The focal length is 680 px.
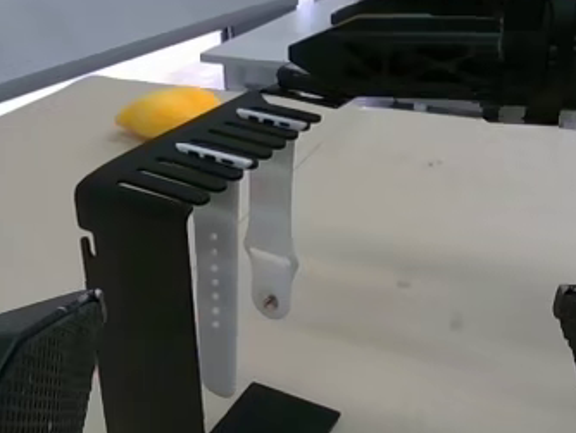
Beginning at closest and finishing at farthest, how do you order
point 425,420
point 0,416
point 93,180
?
point 0,416, point 93,180, point 425,420

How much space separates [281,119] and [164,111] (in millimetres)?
481

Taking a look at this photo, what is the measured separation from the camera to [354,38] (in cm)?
24.4

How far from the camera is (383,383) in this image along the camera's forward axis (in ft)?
1.268

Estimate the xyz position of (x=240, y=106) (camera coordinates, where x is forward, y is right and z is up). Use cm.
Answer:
(26.1, -1.9, 4.1)

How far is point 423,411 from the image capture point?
36.6cm

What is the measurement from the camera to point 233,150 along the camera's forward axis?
0.234 m

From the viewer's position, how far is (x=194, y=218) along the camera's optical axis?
23.6cm

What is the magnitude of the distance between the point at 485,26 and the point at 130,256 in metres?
0.142

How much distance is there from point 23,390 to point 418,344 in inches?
14.45

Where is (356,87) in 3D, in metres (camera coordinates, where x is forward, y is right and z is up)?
(0.253, 0.024, 0.047)

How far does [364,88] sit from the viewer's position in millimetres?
252

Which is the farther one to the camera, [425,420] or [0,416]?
[425,420]

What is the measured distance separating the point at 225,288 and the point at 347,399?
0.157m

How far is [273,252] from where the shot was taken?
11.59 inches

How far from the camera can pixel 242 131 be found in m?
0.245

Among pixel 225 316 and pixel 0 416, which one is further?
pixel 225 316

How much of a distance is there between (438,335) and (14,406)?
0.379 m

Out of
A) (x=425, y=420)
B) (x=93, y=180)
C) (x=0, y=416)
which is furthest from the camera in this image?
(x=425, y=420)

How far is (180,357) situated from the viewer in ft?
0.744

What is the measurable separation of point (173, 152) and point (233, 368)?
94mm

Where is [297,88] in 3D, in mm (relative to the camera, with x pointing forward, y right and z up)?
(263, 3, 48)
